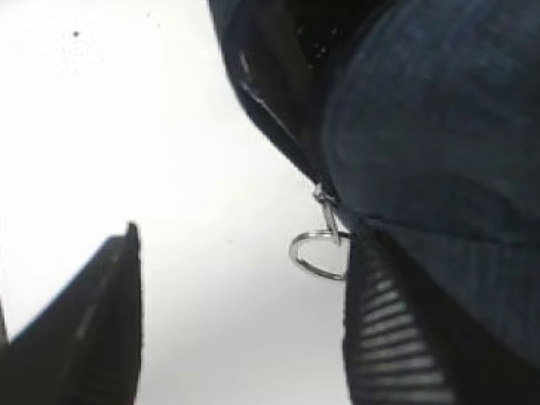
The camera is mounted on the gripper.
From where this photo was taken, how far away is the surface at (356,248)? 11.1 centimeters from the camera.
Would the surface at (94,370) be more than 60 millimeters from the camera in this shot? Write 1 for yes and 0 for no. 1
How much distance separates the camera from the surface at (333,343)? I'd say 28.8 centimeters.
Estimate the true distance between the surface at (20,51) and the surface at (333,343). Around 28.1 centimeters.
